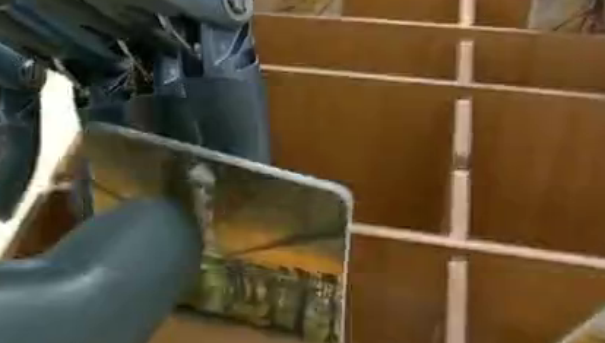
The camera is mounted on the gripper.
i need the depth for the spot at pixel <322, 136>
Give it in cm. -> 16.6 centimetres, roughly.
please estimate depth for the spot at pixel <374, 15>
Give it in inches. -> 7.6 inches.
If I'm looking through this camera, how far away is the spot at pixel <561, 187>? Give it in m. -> About 0.155 metres from the camera.
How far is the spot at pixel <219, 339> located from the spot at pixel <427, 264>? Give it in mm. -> 40 millimetres
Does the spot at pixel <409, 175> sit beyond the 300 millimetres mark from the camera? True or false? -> False.
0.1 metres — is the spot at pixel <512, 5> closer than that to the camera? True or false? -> False.
